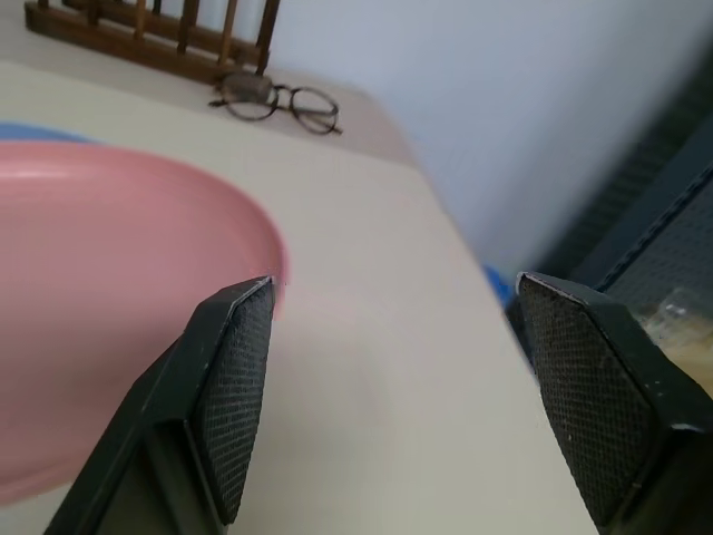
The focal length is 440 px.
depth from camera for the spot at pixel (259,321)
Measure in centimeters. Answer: Roughly 8.8cm.
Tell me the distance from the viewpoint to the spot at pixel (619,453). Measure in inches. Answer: 2.5in.
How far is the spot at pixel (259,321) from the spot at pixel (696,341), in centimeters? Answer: Straight line: 106.8cm.
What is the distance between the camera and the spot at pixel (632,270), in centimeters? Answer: About 92.3cm.
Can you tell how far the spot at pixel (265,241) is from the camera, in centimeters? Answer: Close to 22.5cm.
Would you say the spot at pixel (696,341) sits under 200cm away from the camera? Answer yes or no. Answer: Yes.
